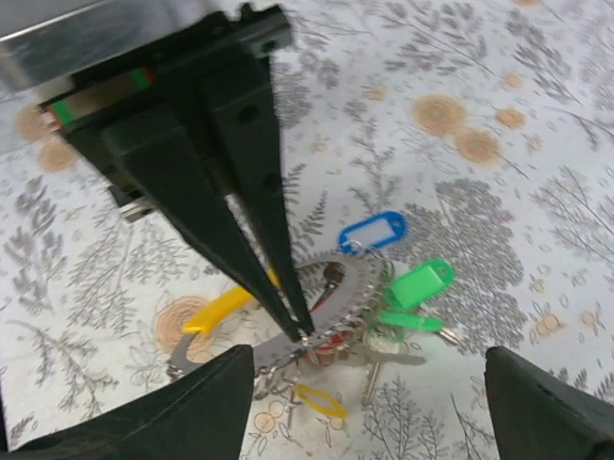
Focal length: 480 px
- the blue tag span across: 21 millimetres
- the green-tagged key at 428,279 width (real): 22 millimetres
- the blue tag len: 47 millimetres
- the green-tagged key at 428,279 distance from the blue tag at 382,230: 44 millimetres
- the blue tag distance from viewpoint: 311 millimetres
